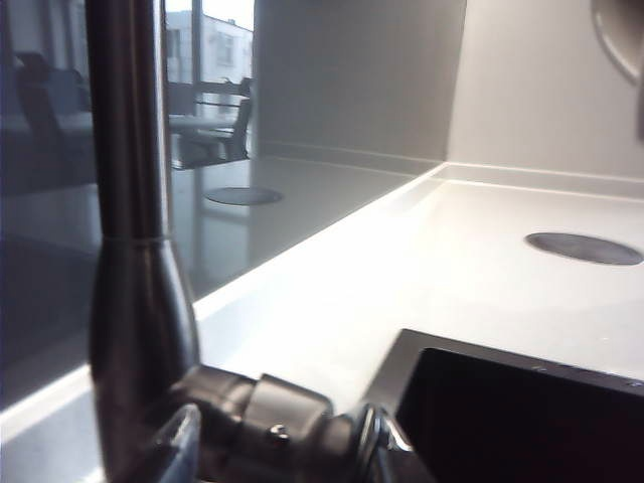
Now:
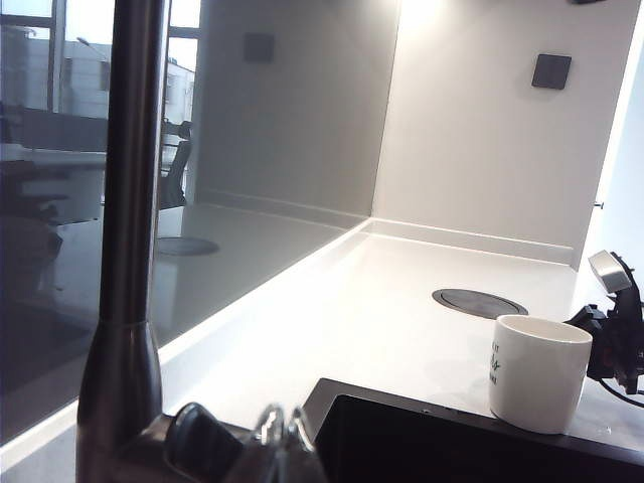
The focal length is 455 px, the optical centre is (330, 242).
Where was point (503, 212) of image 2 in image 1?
[604, 147]
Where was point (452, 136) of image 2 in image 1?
[540, 61]
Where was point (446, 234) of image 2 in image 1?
[534, 177]
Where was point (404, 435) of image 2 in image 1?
[508, 396]
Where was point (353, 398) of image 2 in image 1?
[444, 352]
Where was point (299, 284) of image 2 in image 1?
[370, 230]
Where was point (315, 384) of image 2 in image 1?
[395, 336]
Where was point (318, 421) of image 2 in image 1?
[400, 382]
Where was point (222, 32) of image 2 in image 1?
out of view
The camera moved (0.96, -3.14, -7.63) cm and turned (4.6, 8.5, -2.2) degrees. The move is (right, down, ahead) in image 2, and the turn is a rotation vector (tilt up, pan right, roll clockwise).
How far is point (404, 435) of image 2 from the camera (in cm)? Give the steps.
Match in image 1: (508, 396)
Lens distortion: small
With the camera's turn undone = (508, 396) rotated by (-4.6, -8.5, 2.2) degrees = (432, 435)
Disparity in x = 432 - 404 = 28 px
Pixels from centre = 432 - 330 = 102 px
Depth = (focal length * move right - pixels from centre * move ahead) / disparity = (455 * 0.96 - 102 * (-7.63)) / 28 = (436.8 - (-778.26)) / 28 = 1215.06 / 28 = 43.4 cm
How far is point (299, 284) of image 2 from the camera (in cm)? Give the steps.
Match in image 1: (370, 230)
Lens distortion: small
With the camera's turn undone = (370, 230) rotated by (-4.6, -8.5, 2.2) degrees = (302, 267)
Disparity in y = 267 - 284 = -17 px
Pixels from centre = 267 - 242 = 25 px
Depth = (focal length * move down - pixels from centre * move ahead) / disparity = (455 * (-3.14) - 25 * (-7.63)) / (-17) = (-1428.7 - (-190.75)) / (-17) = -1237.95 / (-17) = 72.8 cm
